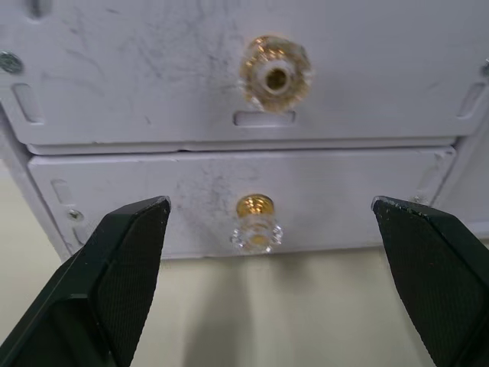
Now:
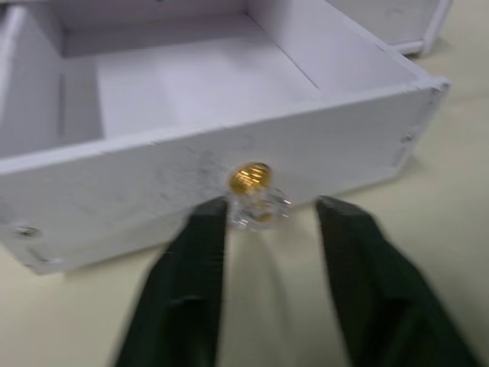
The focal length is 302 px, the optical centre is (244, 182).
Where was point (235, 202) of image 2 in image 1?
moved
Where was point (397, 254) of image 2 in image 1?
on the gripper
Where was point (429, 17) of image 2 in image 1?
out of view
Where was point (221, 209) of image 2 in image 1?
on the gripper
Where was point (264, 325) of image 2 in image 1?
out of view
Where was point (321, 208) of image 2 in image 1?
on the gripper
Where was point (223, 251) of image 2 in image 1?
on the gripper
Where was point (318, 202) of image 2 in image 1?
on the gripper
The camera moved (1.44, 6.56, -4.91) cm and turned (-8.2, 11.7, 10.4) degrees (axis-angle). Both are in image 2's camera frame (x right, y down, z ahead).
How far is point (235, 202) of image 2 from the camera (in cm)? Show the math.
Match in image 1: it moved, so can't triangulate
Depth by eye: about 10.6 cm
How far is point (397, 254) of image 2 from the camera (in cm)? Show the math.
Match in image 1: it moves with the camera, so can't triangulate
Depth by eye: about 6.6 cm
